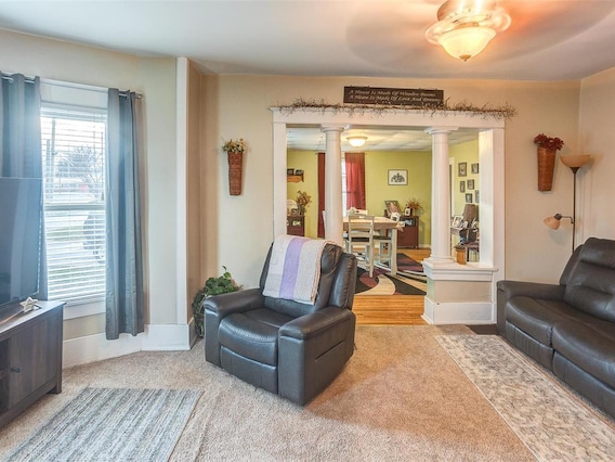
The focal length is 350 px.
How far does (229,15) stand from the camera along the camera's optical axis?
7.60ft

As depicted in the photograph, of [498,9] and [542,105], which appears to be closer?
[498,9]

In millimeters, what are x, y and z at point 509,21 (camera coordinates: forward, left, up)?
(2030, -1174, 1219)

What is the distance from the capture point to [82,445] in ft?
6.04

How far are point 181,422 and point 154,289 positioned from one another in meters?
1.36

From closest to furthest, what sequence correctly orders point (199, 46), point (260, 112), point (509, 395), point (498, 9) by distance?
point (498, 9), point (509, 395), point (199, 46), point (260, 112)

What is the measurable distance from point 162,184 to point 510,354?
3.34m

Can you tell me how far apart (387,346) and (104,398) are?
224 centimetres

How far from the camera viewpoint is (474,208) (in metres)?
7.00

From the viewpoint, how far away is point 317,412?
214cm

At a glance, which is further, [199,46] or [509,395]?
[199,46]

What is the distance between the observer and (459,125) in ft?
11.9

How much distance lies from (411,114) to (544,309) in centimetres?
214

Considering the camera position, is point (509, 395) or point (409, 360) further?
point (409, 360)

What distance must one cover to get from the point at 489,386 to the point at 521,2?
251cm

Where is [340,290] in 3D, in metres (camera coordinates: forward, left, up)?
(2.71, -0.26, -0.46)

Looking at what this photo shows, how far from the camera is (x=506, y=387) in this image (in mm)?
2436

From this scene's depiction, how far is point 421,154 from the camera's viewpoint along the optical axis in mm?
8929

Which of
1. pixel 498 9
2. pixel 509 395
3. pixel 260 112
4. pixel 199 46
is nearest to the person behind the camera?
pixel 498 9

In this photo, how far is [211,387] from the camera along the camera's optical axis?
96.0 inches

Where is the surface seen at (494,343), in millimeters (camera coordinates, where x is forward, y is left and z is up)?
(3203, -1714, -1031)

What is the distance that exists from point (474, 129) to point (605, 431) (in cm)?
284

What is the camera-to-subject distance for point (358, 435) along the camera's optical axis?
6.36 ft
